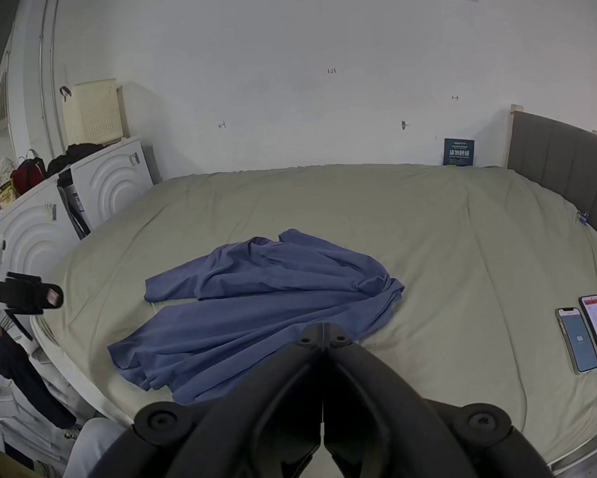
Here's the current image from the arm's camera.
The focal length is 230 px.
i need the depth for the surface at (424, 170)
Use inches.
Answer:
Somewhere near 34.5 in.
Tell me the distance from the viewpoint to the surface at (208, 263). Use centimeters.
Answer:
50.0 cm, roughly.
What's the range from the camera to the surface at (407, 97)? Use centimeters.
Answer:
I'd say 90.1 cm.
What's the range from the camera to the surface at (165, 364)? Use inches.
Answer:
Somewhere near 12.1 in.
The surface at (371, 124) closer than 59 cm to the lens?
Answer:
no
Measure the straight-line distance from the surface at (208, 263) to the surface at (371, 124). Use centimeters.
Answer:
roughly 98.0 cm
